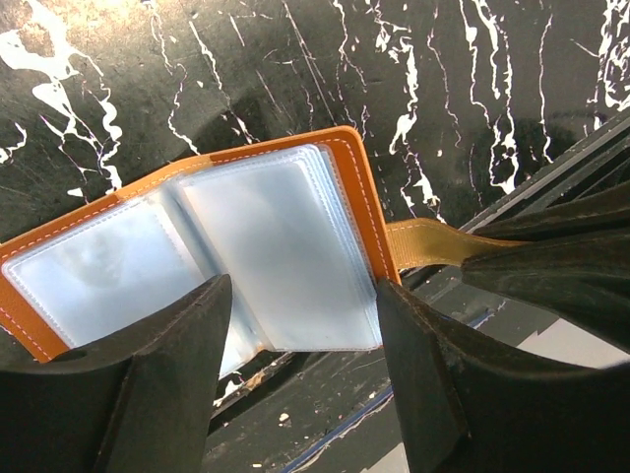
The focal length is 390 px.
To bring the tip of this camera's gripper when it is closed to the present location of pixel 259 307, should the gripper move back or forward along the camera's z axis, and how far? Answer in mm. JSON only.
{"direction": "forward", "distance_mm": 20}

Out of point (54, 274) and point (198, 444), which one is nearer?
point (198, 444)

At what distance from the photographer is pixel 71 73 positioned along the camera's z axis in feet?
0.424

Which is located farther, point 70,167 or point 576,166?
point 576,166

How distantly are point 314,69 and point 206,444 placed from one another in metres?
0.203

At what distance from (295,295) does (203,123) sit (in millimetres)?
78

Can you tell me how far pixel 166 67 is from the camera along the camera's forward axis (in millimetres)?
141

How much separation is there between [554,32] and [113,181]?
0.802ft

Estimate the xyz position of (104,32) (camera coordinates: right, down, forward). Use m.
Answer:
(-0.069, -0.070, 0.129)

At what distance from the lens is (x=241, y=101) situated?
15.6 centimetres

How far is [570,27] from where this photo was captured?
0.220 meters

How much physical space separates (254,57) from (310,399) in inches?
7.54

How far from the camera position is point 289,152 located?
12.4 cm

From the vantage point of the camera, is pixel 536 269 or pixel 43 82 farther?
pixel 43 82

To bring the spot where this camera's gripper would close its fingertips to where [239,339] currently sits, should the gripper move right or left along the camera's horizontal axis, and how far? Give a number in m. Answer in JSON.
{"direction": "left", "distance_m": 0.030}

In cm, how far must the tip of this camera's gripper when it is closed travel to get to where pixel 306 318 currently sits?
2.1

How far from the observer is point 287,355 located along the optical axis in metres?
0.217

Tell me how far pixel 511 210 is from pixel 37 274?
0.852ft

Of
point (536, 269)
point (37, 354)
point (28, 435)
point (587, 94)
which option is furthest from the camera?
point (587, 94)

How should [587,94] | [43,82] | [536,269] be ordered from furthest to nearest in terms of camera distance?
[587,94], [43,82], [536,269]

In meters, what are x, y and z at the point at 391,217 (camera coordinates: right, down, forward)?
(0.045, -0.012, 0.210)

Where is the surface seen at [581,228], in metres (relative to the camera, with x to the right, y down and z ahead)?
(0.071, -0.003, 0.099)

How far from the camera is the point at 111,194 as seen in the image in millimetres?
145

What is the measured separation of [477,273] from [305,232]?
59 millimetres

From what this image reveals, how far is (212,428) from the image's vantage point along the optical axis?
0.212 metres

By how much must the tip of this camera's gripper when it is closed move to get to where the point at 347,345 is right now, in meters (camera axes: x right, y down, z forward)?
(0.019, 0.027, 0.016)

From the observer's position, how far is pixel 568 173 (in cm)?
26.4
